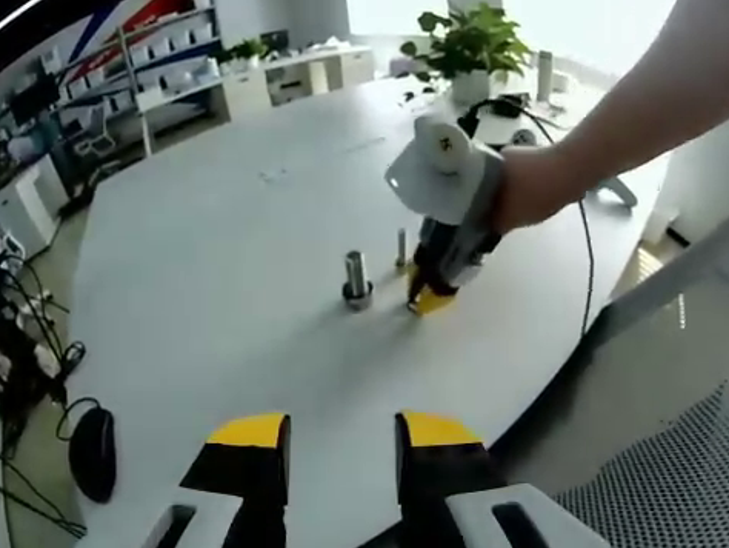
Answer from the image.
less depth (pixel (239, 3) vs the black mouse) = black mouse
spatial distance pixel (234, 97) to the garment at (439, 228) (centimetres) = Garment not visible
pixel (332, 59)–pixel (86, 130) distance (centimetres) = 312.7
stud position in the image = (357, 276)
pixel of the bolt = (402, 250)
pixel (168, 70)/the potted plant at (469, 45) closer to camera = potted plant at (469, 45)
